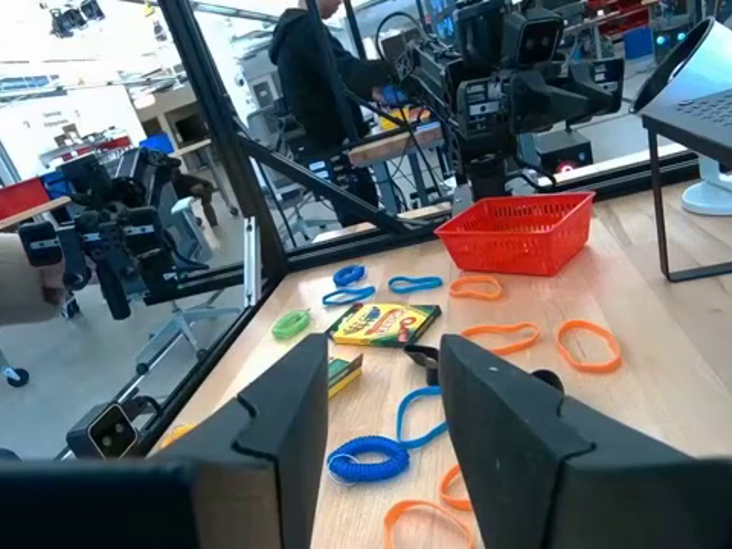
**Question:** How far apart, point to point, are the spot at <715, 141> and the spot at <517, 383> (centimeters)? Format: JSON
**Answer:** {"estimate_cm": 30}

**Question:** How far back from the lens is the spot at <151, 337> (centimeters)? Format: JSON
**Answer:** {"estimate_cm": 313}

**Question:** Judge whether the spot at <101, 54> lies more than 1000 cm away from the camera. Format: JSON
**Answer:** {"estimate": false}

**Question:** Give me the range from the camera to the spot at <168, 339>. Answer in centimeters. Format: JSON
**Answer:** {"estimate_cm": 304}

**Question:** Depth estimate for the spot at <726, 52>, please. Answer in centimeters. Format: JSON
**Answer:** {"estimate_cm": 48}

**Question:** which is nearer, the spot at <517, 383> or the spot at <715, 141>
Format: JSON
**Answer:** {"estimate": "spot at <517, 383>"}

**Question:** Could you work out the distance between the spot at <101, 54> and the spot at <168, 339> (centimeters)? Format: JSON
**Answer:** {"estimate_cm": 340}

